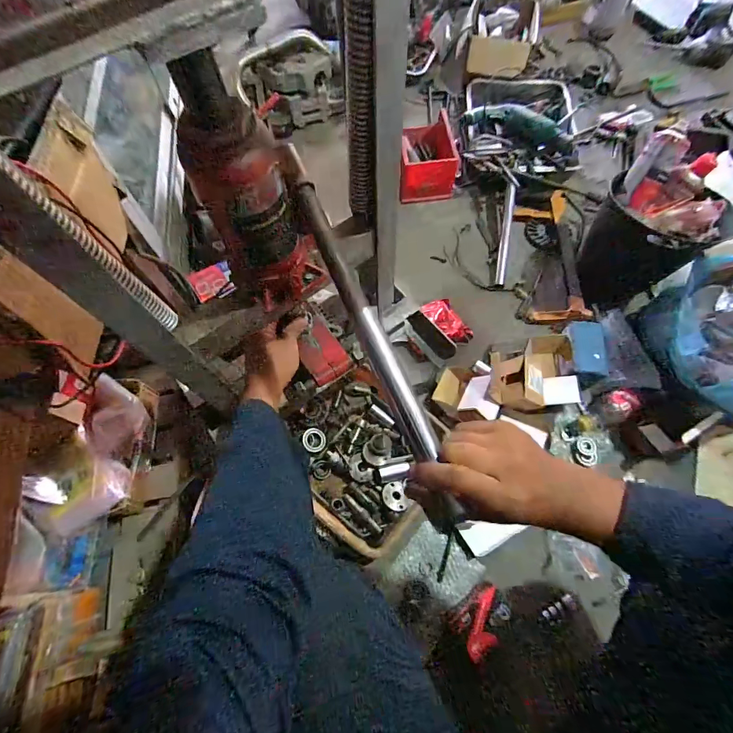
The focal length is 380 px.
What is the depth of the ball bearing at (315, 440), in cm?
74.6
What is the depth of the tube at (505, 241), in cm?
89.8
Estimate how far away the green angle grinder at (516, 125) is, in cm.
97.7
